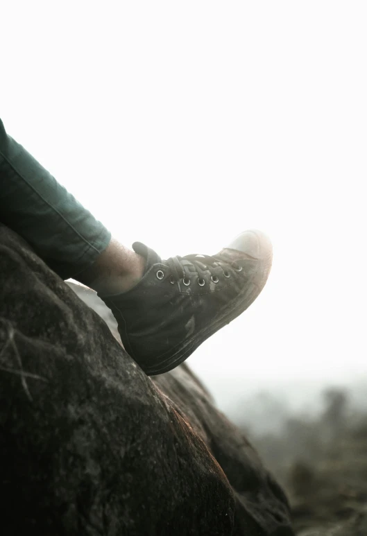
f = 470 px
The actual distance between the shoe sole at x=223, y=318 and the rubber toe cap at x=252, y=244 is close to 130 millimeters.
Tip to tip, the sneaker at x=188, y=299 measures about 235 millimeters.
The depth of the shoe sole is 672 millimeters.
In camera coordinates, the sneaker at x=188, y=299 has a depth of 626 millimeters.
